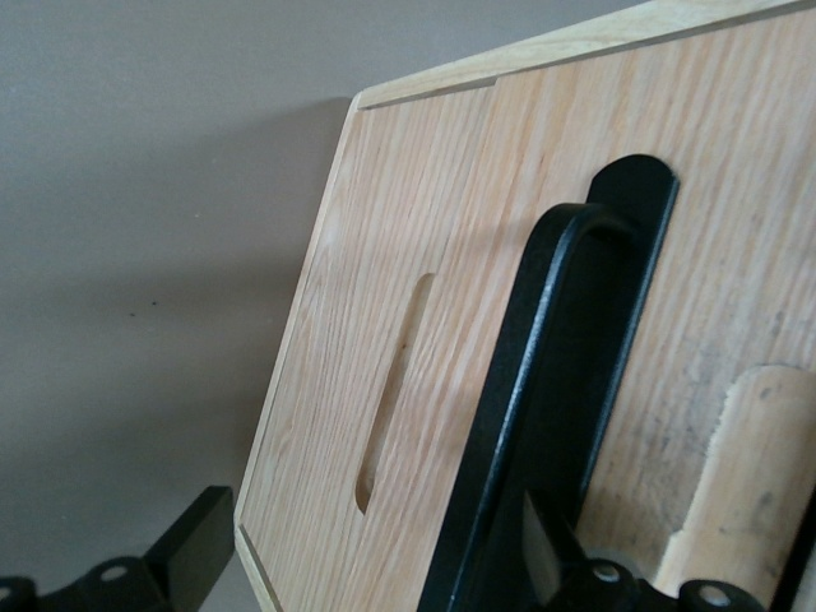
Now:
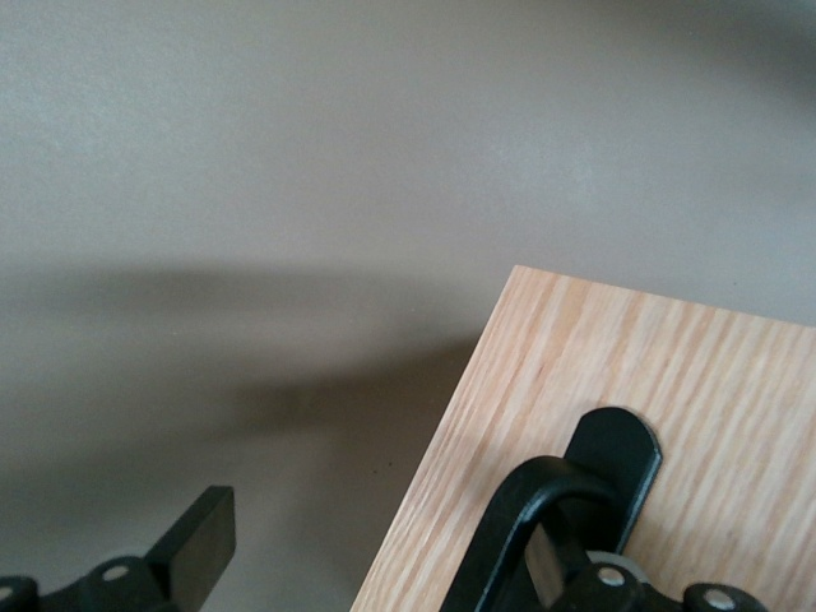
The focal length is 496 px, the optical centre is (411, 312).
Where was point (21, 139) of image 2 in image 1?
out of view
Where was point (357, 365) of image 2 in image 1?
[49, 167]
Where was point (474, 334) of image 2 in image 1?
[242, 124]
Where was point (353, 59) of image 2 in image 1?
out of view
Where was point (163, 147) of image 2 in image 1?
out of view
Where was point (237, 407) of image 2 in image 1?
out of view
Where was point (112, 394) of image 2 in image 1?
out of view
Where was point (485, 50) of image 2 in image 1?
out of view
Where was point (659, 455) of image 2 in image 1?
moved
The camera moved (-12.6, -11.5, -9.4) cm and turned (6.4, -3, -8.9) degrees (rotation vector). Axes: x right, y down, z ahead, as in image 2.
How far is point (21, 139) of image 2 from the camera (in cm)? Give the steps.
Match in image 1: out of view, so can't triangulate
Depth: about 25.2 cm
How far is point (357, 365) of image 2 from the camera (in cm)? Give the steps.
Match in image 1: (49, 167)
Lens distortion: small
Corrected for the turn = (49, 167) rotated by (-6.4, 3, 8.9) degrees = (118, 181)
Disparity in x = 118 - 357 = -239 px
Pixels from centre = 118 - 411 = -293 px
Depth = (focal length * move right - pixels from centre * move ahead) / disparity = (496 * (-12.6) - (-293) * (-9.4)) / (-239) = (-6249.6 - 2754.2) / (-239) = -9003.8 / (-239) = 37.7 cm
